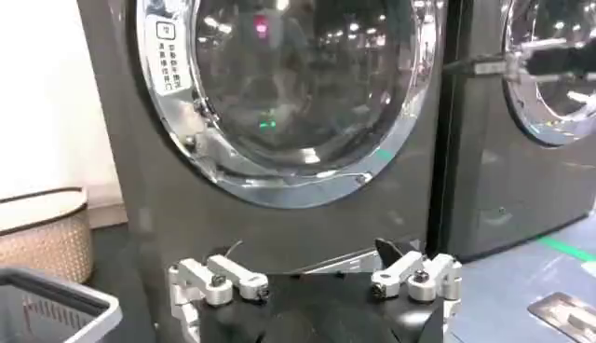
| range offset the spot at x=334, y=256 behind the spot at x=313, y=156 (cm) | 11 |
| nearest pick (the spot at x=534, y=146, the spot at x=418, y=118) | spot at x=418, y=118 |
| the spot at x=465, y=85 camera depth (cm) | 73 |
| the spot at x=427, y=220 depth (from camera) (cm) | 85 |
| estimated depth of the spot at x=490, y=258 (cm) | 90 |
